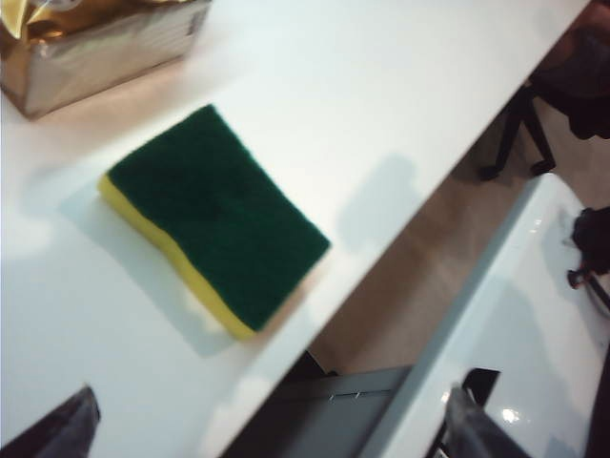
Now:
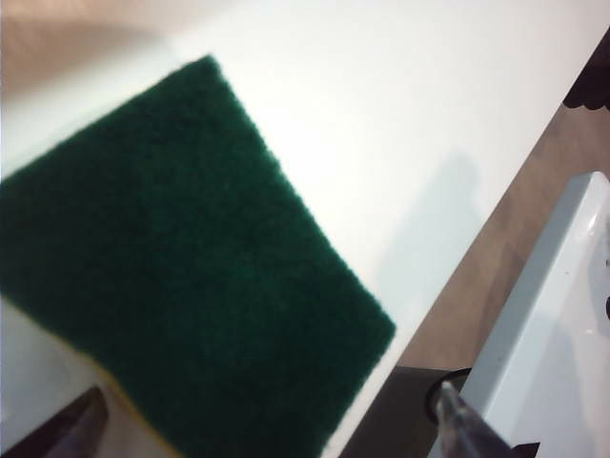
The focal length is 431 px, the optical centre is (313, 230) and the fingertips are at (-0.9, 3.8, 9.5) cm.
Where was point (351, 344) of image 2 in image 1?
[300, 246]
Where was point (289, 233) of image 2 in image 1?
[260, 188]
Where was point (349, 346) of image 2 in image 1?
[299, 247]
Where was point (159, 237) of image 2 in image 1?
[191, 183]
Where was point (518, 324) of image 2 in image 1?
[476, 285]
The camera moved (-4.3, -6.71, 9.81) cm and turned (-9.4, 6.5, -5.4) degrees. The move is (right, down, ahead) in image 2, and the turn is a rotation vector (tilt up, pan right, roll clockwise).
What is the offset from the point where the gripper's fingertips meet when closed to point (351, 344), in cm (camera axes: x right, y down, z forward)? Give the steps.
Match in image 1: (300, 246)
Lens distortion: small
Without the rotation = (300, 246) rotated by (9.4, -6.5, 5.4) degrees = (252, 171)
Shift in y = 171 - 344 = -173 px
Pixels from centre = 171 - 230 = -59 px
Depth = (focal length × move down - pixels from centre × move ahead) / shift = (431 × (-6.71) - (-59) × 9.81) / (-173) = (-2892.01 - (-578.79)) / (-173) = -2313.22 / (-173) = 13.4 cm
Right of the camera = (x - centre x) × depth / focal length = (351 - 313) × 13.4 / 431 = 1.2 cm
Down from the camera = (y - centre y) × depth / focal length = (344 - 230) × 13.4 / 431 = 3.5 cm
Offset = (right, down, depth) - fingertips = (1.2, 3.5, 13.4) - (-0.9, 3.8, 9.5) = (2.1, -0.3, 3.9) cm
If I closed now, would that point be between the fingertips? no
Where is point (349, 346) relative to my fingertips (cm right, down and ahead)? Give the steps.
Match in image 1: (299, 247)
Lens distortion: small
Without the rotation = (299, 247) rotated by (9.4, -6.5, 5.4) degrees = (251, 172)
Shift in y = 172 - 346 = -174 px
Pixels from centre = 172 - 230 = -58 px
Depth = (focal length × move down - pixels from centre × move ahead) / shift = (431 × (-6.71) - (-58) × 9.81) / (-174) = (-2892.01 - (-568.98)) / (-174) = -2323.03 / (-174) = 13.4 cm
Right of the camera = (x - centre x) × depth / focal length = (349 - 313) × 13.4 / 431 = 1.1 cm
Down from the camera = (y - centre y) × depth / focal length = (346 - 230) × 13.4 / 431 = 3.6 cm
Offset = (right, down, depth) - fingertips = (1.1, 3.6, 13.4) - (-0.9, 3.8, 9.5) = (2.0, -0.2, 3.9) cm
If I closed now, would that point be between the fingertips? no
